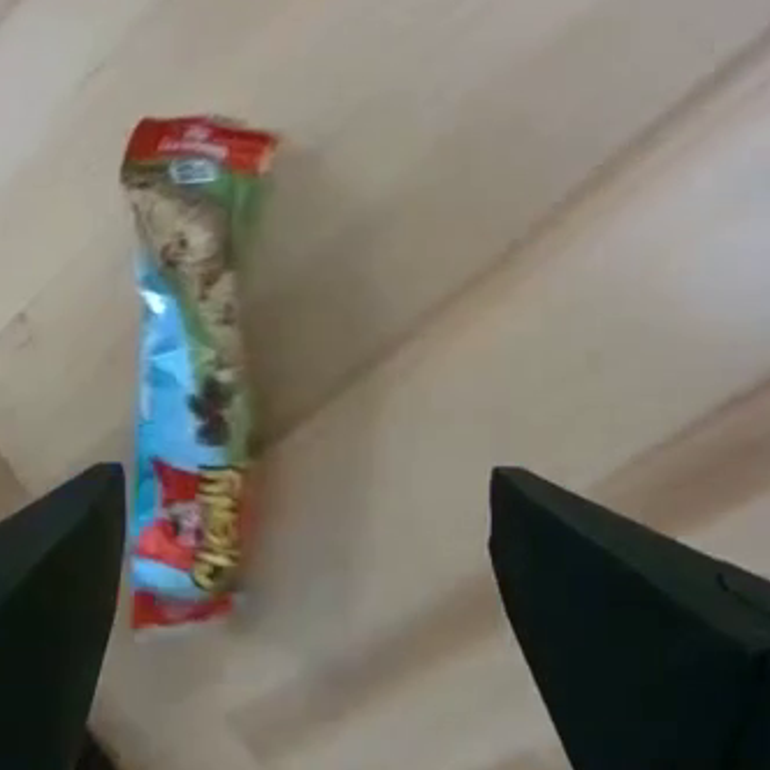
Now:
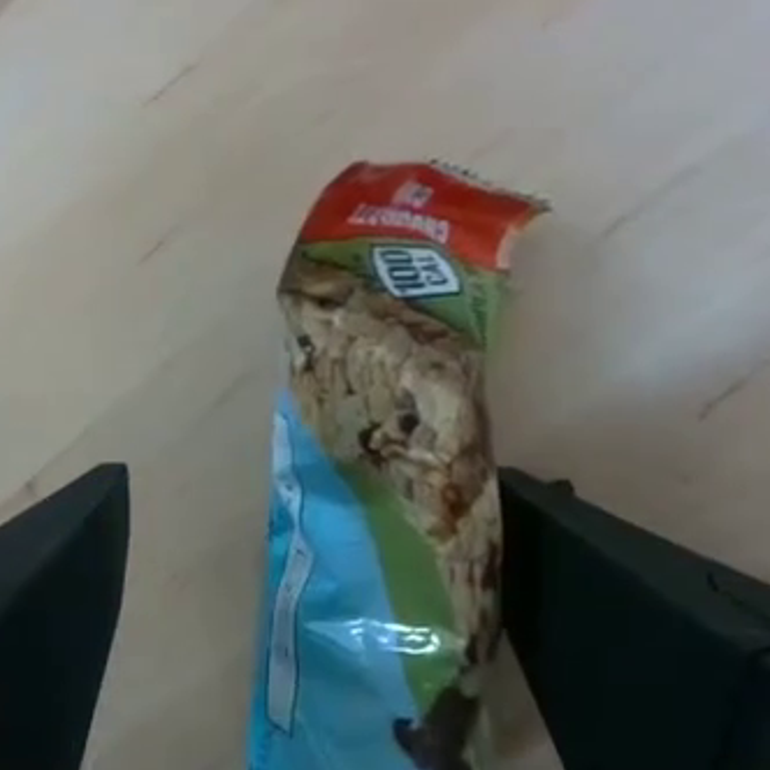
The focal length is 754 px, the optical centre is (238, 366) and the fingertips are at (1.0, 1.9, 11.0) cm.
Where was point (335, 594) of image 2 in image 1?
[164, 341]
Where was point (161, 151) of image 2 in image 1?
[88, 112]
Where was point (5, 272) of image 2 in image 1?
[1, 192]
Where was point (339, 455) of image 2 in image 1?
[158, 265]
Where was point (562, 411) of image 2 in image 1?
[296, 247]
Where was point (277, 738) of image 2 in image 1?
[145, 426]
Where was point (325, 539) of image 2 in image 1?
[157, 310]
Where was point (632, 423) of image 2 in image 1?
[331, 252]
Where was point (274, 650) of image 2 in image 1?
[142, 379]
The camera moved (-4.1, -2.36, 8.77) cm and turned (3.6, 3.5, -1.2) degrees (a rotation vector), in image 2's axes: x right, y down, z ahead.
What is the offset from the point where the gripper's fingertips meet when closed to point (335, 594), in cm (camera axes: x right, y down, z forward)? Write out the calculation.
Match in image 1: (164, 341)
Lens distortion: small
Without the rotation = (164, 341) rotated by (-3.6, -3.5, 1.2) degrees = (117, 386)
Shift in x = 117 - 335 = -218 px
Pixels from centre = 117 - 238 = -121 px
Depth = (focal length * move right - pixels from centre * move ahead) / shift = (754 * (-4.1) - (-121) * 8.77) / (-218) = (-3091.4 - (-1061.17)) / (-218) = -2030.23 / (-218) = 9.3 cm
Right of the camera = (x - centre x) * depth / focal length = (335 - 238) * 9.3 / 754 = 1.2 cm
Down from the camera = (y - centre y) * depth / focal length = (594 - 366) * 9.3 / 754 = 2.8 cm
Offset = (right, down, depth) - fingertips = (1.2, 2.8, 9.3) - (1.0, 1.9, 11.0) = (0.2, 0.9, -1.7) cm
Would the fingertips close on that exact spot? yes
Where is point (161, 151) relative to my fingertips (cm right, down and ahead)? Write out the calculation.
Match in image 1: (88, 112)
Lens distortion: small
Without the rotation = (88, 112) rotated by (-3.6, -3.5, 1.2) degrees = (48, 157)
Shift in x = 48 - 161 = -113 px
Pixels from centre = 48 - 238 = -190 px
Depth = (focal length * move right - pixels from centre * move ahead) / shift = (754 * (-4.1) - (-190) * 8.77) / (-113) = (-3091.4 - (-1666.3)) / (-113) = -1425.1 / (-113) = 12.6 cm
Right of the camera = (x - centre x) * depth / focal length = (161 - 238) * 12.6 / 754 = -1.3 cm
Down from the camera = (y - centre y) * depth / focal length = (151 - 366) * 12.6 / 754 = -3.6 cm
Offset = (right, down, depth) - fingertips = (-1.3, -3.6, 12.6) - (1.0, 1.9, 11.0) = (-2.3, -5.5, 1.6) cm
Would the fingertips close on that exact spot? no
